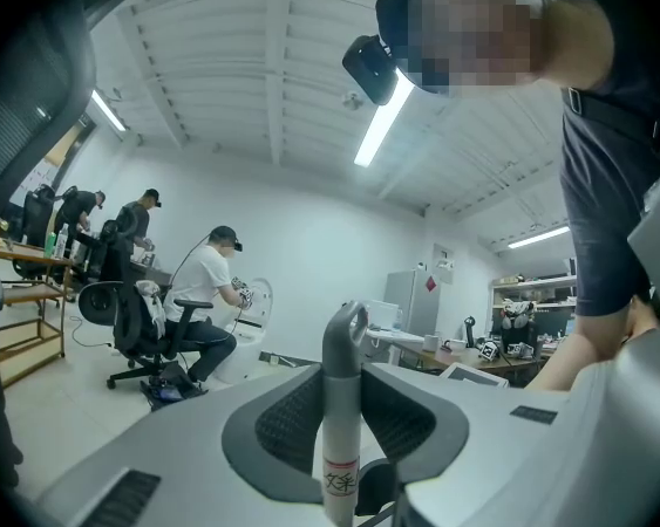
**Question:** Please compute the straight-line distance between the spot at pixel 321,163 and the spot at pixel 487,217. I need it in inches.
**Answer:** Just about 122.9 inches.

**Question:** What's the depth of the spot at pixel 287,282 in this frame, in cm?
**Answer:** Looks like 225.6 centimetres.

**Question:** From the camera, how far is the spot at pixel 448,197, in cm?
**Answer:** Depth: 252.6 centimetres.

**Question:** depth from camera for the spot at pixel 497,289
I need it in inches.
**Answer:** Approximately 114.7 inches.

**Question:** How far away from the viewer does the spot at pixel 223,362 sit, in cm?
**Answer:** Maybe 125.8 centimetres.

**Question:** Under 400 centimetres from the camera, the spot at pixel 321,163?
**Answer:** Yes.

